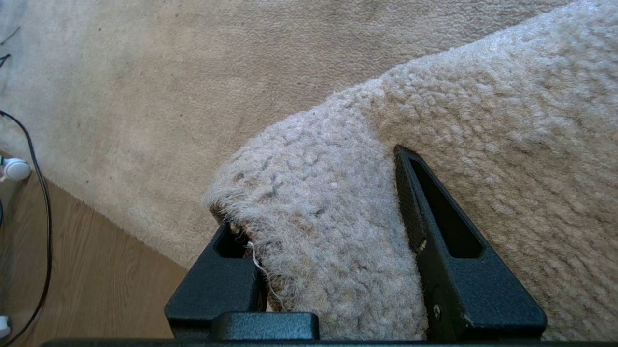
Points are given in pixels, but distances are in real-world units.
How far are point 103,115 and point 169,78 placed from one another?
22.5 centimetres

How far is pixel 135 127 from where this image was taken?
1.981 feet

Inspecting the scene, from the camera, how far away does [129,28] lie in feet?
2.18

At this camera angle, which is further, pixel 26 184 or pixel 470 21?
pixel 26 184

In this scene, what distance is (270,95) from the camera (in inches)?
17.26

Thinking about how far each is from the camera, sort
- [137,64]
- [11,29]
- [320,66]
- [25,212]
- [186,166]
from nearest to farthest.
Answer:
[320,66]
[186,166]
[137,64]
[25,212]
[11,29]

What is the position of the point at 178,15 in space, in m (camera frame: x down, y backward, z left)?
(-0.306, -0.581, 0.246)

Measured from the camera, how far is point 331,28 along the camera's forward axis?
40.0cm

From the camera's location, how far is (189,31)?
555mm

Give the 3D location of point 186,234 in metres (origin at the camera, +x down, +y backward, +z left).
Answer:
(0.088, -0.489, 0.194)

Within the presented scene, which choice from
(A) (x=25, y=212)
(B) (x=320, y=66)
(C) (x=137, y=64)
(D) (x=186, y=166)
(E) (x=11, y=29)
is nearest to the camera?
(B) (x=320, y=66)

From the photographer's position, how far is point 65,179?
2.389ft

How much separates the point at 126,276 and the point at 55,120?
516mm

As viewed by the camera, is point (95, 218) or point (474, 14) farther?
point (95, 218)

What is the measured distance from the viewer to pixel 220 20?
51.6cm

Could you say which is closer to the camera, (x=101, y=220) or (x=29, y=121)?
(x=101, y=220)

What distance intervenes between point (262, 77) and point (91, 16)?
624 mm

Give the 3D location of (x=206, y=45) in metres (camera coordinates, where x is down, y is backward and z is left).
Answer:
(-0.225, -0.526, 0.175)

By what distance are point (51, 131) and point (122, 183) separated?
0.39 m

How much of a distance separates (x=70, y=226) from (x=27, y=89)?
533 mm

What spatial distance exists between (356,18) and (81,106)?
69.2 centimetres

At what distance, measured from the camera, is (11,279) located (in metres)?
0.80

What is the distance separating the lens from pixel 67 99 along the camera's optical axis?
30.51 inches
